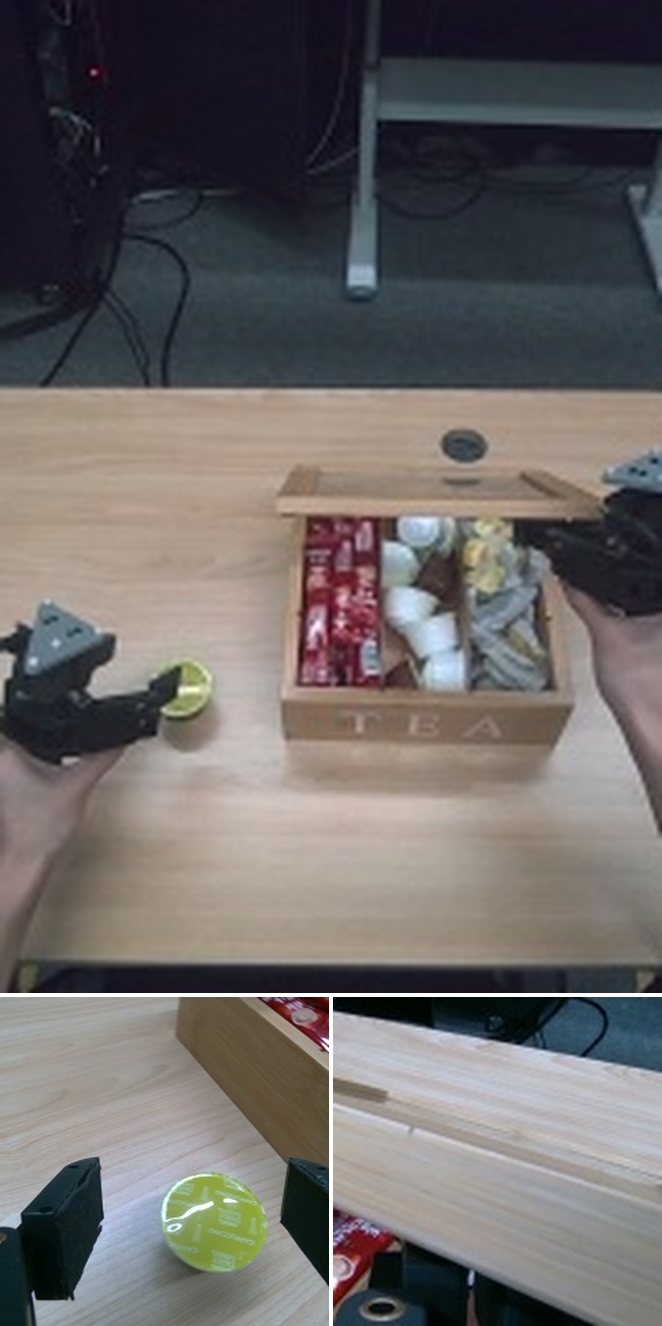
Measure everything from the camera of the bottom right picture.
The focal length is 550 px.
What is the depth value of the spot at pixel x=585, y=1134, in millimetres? I'd say 421 millimetres.
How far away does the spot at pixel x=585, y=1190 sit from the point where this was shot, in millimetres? The depth is 60 millimetres.
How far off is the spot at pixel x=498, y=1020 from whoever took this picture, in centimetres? 173.1 centimetres, roughly.
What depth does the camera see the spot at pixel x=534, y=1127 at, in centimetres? Somewhere near 43.2 centimetres.
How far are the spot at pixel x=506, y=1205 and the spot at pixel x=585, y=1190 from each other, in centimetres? Somewhere around 0.9 centimetres.
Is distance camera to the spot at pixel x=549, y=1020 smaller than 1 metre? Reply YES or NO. NO
